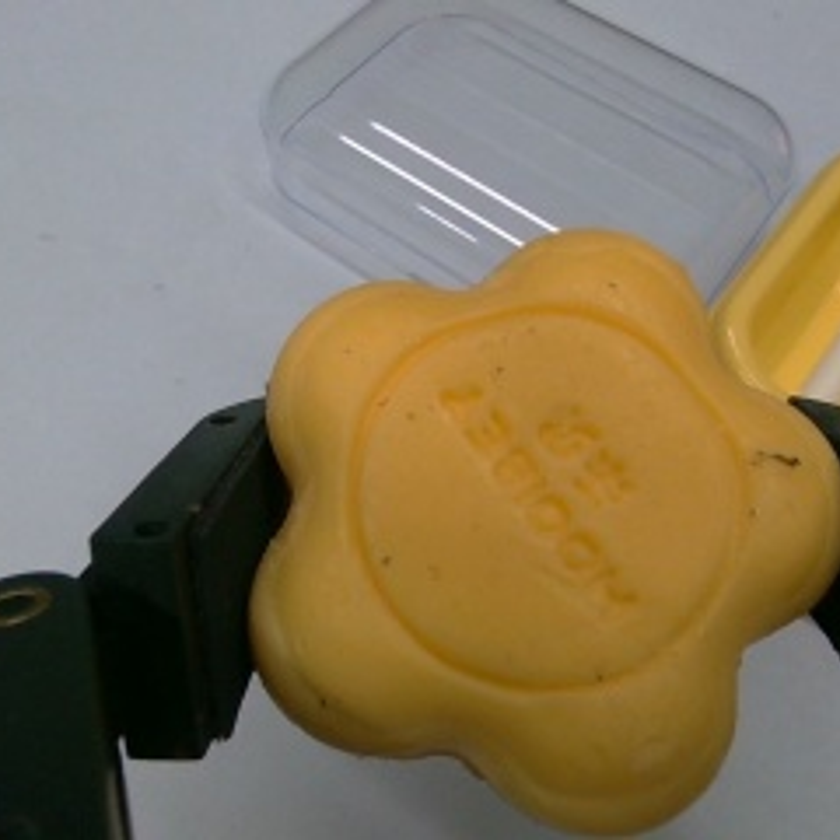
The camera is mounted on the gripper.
Any idea how wide the flower-shaped yellow soap is? Reply in plain English. Close to 0.06m.
